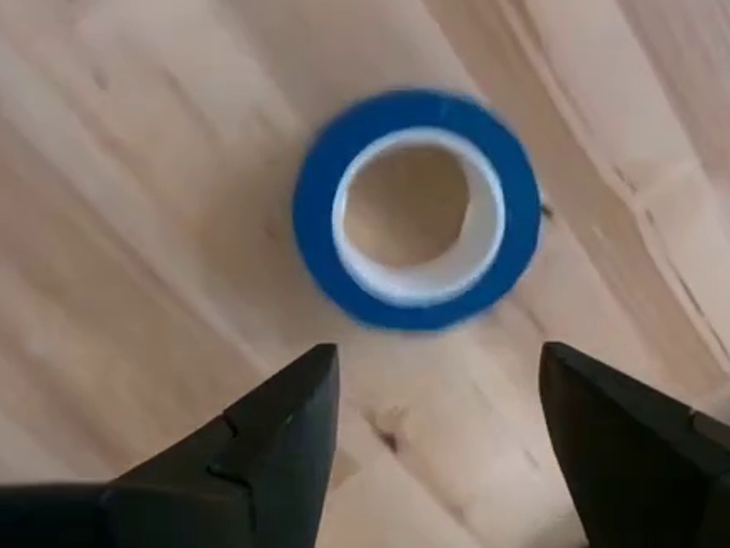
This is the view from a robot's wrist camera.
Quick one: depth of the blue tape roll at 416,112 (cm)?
about 12.3 centimeters

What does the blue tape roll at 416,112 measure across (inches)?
about 2.4 inches

